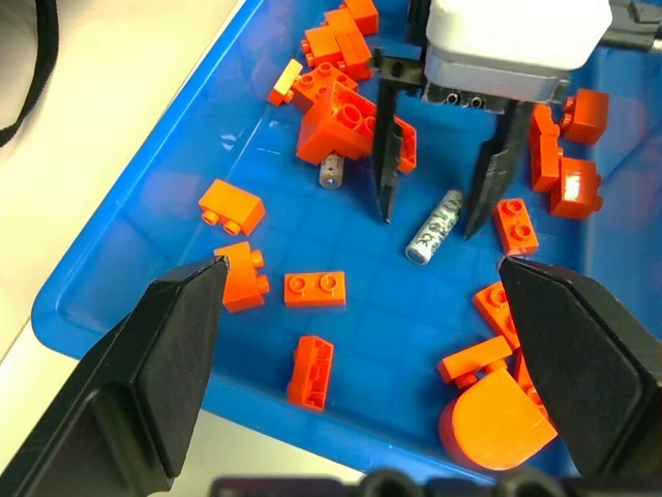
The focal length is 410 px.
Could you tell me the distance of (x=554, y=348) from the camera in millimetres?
77

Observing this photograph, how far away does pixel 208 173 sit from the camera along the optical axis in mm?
223

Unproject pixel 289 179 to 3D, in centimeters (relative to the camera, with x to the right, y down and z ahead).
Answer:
(-2.4, -4.1, 23.9)

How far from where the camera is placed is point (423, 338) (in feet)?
0.632

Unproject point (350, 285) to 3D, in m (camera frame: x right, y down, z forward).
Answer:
(0.010, 0.018, 0.207)

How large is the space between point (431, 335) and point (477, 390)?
4.3 centimetres

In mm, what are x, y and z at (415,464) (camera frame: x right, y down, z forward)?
(26, 64, 121)

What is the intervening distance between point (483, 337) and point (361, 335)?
0.187 feet

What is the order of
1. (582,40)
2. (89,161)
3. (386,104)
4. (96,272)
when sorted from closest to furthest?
1. (582,40)
2. (96,272)
3. (386,104)
4. (89,161)

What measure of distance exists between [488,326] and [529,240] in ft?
0.160

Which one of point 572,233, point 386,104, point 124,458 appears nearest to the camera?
point 124,458

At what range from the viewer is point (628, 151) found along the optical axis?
0.653 ft

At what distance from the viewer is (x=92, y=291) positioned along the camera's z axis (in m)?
0.163

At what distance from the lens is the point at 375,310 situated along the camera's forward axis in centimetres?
20.0

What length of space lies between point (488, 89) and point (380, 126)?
0.068 meters

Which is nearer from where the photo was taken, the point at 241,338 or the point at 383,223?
the point at 241,338

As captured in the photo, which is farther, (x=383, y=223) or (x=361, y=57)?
(x=361, y=57)

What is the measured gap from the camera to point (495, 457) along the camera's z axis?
0.466 ft

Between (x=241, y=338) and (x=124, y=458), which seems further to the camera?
(x=241, y=338)

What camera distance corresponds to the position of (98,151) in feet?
0.855

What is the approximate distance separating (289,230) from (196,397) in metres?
0.150

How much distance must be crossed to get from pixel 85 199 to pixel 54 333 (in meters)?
0.123

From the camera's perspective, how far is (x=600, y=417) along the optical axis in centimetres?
6.5
